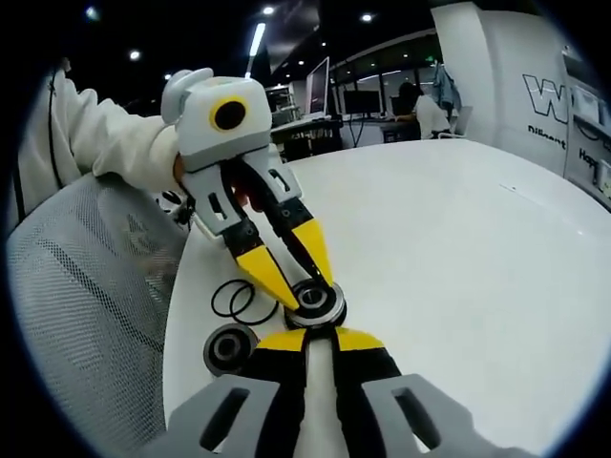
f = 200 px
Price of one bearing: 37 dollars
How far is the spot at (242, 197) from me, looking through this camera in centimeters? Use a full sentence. Seen from the camera, the spot at (242, 197) lies at a depth of 18.9 cm.
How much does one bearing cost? 37 dollars
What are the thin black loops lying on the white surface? Black rings, like rubber O-rings
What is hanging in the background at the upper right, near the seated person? It is a blue-grey piece of clothing, such as a jacket.
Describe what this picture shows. Two grippers with yellow-tipped fingers meet at a round ring-shaped part on a white table in an office, with more round parts and black rings lying nearby.
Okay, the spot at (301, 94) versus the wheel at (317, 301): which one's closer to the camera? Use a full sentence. Of the spot at (301, 94) and the wheel at (317, 301), the shallower in depth is the wheel at (317, 301).
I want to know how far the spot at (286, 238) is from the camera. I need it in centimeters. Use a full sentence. The distance from the camera to the spot at (286, 238) is 14.6 cm.
